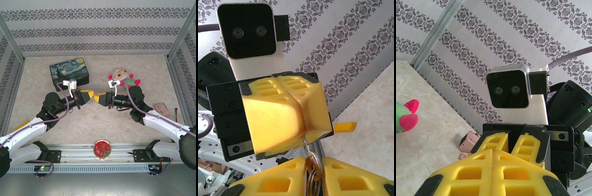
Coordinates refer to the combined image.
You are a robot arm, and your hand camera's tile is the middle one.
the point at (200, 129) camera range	34.6 centimeters
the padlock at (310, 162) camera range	8.4 centimeters
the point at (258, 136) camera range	9.0 centimeters
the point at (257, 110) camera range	9.0 centimeters
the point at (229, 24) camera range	14.0 centimeters
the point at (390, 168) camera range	35.4 centimeters
